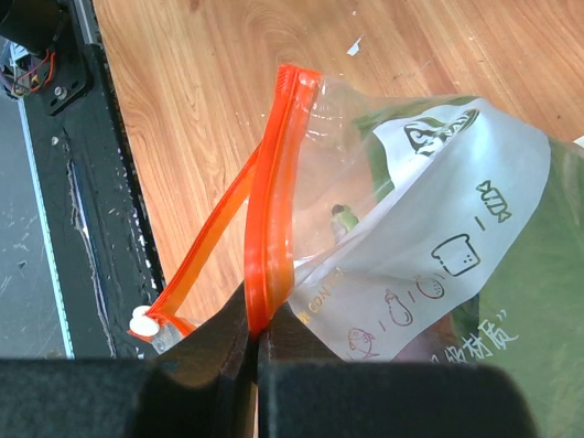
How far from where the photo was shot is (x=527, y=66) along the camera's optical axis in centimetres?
27.2

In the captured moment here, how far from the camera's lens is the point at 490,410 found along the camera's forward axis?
0.03 meters

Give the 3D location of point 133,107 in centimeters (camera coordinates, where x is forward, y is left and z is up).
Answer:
(41.8, 15.5, 10.9)

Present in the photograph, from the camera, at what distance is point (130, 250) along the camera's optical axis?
0.40m

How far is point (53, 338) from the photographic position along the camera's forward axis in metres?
0.42

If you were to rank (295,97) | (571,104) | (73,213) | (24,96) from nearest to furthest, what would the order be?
1. (295,97)
2. (571,104)
3. (73,213)
4. (24,96)

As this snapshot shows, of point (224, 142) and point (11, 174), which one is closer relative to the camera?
point (224, 142)

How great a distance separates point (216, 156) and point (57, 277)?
0.22 m

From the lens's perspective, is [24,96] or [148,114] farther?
[24,96]

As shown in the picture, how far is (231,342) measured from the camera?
8.7 centimetres

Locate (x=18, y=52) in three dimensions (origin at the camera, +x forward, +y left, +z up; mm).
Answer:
(514, 334, 203)

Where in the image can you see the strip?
(258, 328)

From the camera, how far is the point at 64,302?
421 millimetres

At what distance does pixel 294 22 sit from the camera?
351mm

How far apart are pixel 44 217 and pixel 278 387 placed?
49.7 cm

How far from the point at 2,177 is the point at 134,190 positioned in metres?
0.21

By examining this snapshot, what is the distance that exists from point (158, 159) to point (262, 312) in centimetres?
32.3

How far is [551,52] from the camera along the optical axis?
0.875ft
